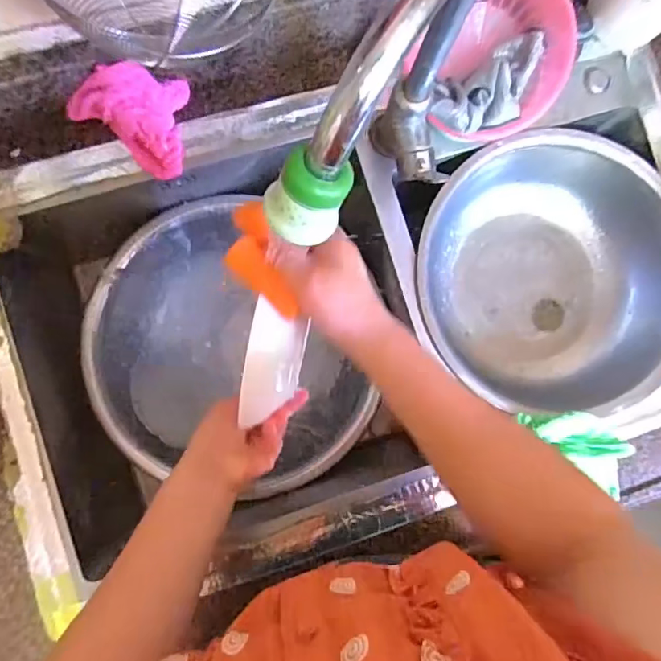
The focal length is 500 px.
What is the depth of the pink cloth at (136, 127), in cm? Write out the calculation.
Edges: (72, 94), (182, 171)
Physical span ≈ 14.1 cm
Apparent span = sqrt((182 - 72)^2 + (171 - 94)^2) = 134 px
Depth = focal length * physical span / apparent span = 500 * 14.1 / 134 = 52.6 cm
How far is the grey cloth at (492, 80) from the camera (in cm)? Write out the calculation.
Edges: (429, 113), (544, 45)
Physical span ≈ 14.2 cm
Apparent span = sqrt((544 - 429)^2 + (113 - 45)^2) = 134 px
Depth = focal length * physical span / apparent span = 500 * 14.2 / 134 = 53.0 cm
